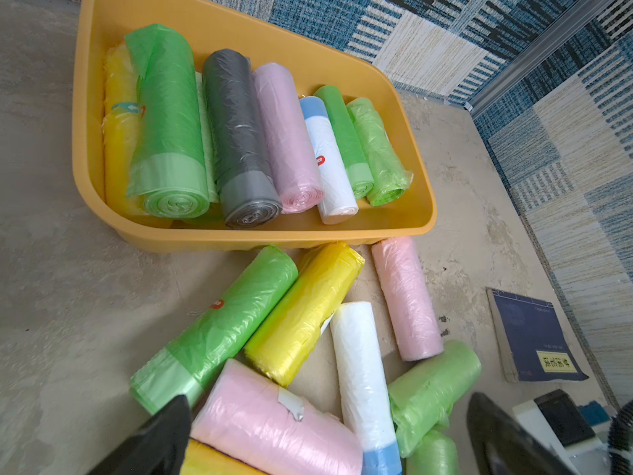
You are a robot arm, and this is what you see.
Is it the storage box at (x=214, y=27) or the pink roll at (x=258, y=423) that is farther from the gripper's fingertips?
the storage box
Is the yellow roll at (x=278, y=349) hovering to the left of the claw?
yes
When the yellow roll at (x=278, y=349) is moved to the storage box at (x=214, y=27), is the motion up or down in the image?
up
